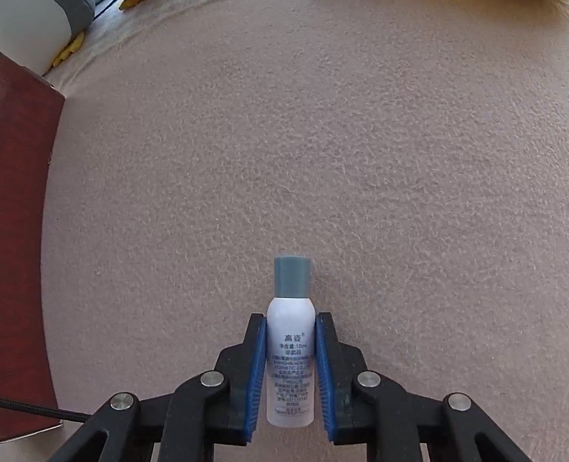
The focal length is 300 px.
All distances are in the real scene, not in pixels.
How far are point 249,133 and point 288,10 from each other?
0.116 m

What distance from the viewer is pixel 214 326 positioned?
141mm

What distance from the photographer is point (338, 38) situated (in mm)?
163

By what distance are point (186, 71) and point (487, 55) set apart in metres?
0.210

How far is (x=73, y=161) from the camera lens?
19.6 centimetres

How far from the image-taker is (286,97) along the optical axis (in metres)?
0.160

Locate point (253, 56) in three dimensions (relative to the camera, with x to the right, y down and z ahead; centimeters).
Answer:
(-2.1, -11.7, 17.4)

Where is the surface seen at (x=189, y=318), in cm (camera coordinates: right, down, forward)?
(-5.0, 4.5, 14.5)

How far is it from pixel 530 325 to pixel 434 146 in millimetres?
104

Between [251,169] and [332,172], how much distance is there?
0.042 meters

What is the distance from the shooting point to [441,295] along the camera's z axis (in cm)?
12.0

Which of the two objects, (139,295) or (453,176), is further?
(139,295)

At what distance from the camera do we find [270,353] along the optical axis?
0.107 metres

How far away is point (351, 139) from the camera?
14.6cm

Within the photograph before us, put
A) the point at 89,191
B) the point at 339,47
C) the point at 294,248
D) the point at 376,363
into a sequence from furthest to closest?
1. the point at 89,191
2. the point at 339,47
3. the point at 294,248
4. the point at 376,363

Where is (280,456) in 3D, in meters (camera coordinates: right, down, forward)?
(-0.003, 0.113, 0.118)

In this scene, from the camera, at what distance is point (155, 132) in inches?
6.98

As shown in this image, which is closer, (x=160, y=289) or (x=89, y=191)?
(x=160, y=289)

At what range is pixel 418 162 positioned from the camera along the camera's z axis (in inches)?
5.32

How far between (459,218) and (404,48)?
0.370ft

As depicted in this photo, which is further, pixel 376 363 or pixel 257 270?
pixel 257 270

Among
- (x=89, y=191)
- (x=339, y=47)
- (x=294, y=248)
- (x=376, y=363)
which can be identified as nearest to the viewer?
(x=376, y=363)

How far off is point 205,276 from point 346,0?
21.7cm
